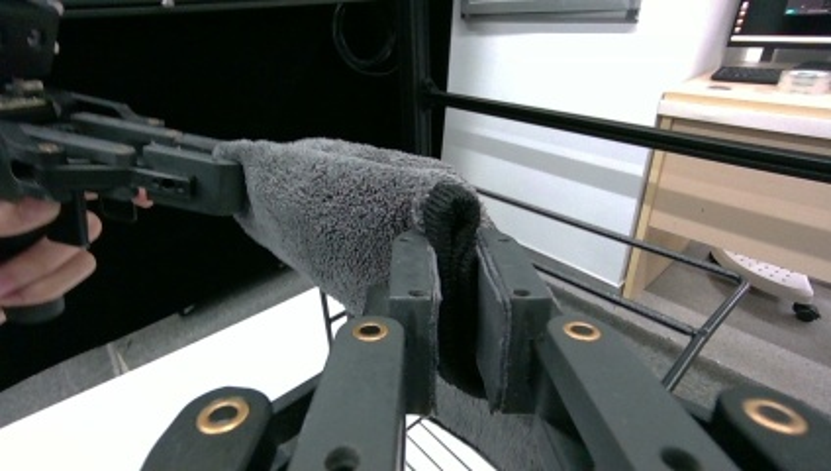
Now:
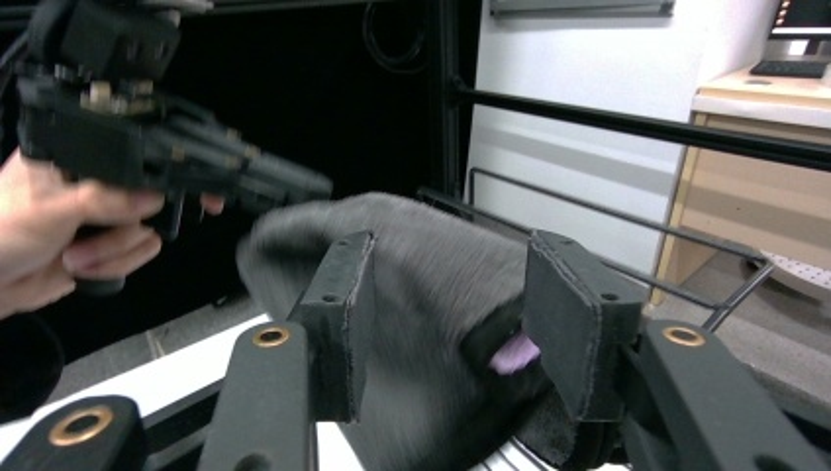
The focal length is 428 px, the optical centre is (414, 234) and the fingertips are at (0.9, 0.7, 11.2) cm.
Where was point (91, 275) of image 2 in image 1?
[15, 303]
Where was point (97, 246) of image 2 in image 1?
[13, 270]
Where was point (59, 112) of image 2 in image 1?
out of view
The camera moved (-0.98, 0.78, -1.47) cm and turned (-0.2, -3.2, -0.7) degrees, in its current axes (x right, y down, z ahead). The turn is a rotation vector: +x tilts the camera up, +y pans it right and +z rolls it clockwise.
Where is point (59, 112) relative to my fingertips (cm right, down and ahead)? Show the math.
Match in image 1: out of view, so can't triangulate
Estimated depth ≈ 17.8 cm
Right of the camera = (x - centre x) · depth / focal length = (59 - 414) · 17.8 / 428 = -14.8 cm
Down from the camera = (y - centre y) · depth / focal length = (112 - 234) · 17.8 / 428 = -5.1 cm
From the fingertips = (right, down, depth) - fingertips = (-14.8, -5.1, 17.8) - (0.9, 0.7, 11.2) = (-15.7, -5.8, 6.6) cm
Is that point where the fingertips would close? no
